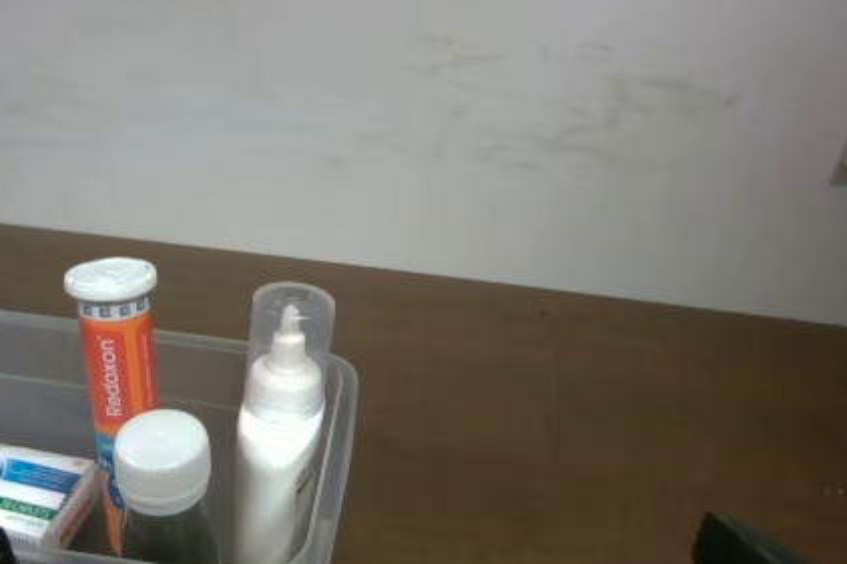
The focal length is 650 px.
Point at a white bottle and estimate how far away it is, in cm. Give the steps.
Position in the image: (284, 406)
Endpoints: (237, 434), (319, 443)
Apparent span = √((319 − 237)² + (443 − 434)²) = 82 px
Real span ≈ 3.0 cm
Depth = focal length × real span ÷ apparent span = 650 × 3.0 ÷ 82 = 23.8 cm
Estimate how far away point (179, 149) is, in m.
0.609
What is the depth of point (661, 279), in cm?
59.5
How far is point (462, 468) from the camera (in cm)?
38.2
